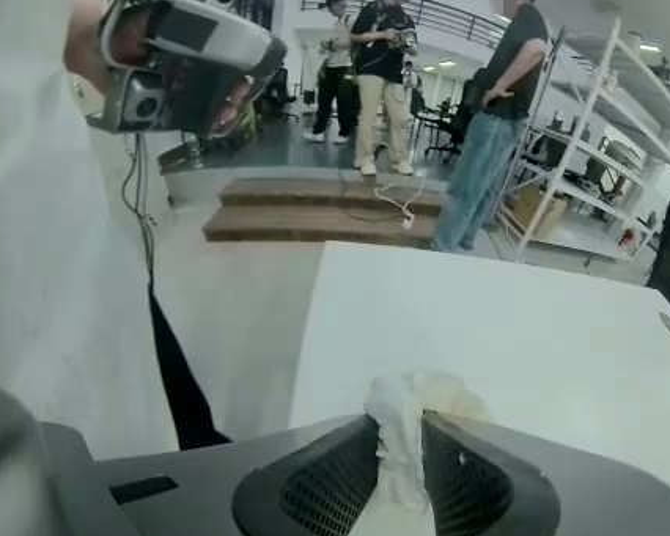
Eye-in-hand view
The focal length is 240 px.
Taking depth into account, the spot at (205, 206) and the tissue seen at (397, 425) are 243.6 cm apart.
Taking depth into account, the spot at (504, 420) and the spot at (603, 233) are 364.3 cm apart.
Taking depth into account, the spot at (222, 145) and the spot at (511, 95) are 273.8 cm apart.
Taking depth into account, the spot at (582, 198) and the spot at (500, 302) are 220.0 cm apart.
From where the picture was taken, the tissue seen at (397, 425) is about 9.0 cm away.
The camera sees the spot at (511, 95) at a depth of 77.3 cm.
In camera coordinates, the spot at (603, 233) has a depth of 180.0 cm.
